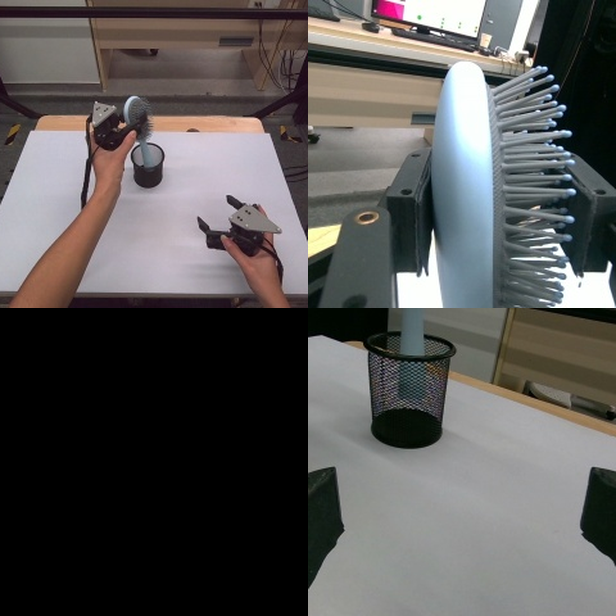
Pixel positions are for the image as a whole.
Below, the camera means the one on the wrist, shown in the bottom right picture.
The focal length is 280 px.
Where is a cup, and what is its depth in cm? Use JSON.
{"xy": [408, 390], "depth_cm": 26.5}
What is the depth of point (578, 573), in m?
0.20
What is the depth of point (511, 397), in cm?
49.7
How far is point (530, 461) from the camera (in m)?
0.30
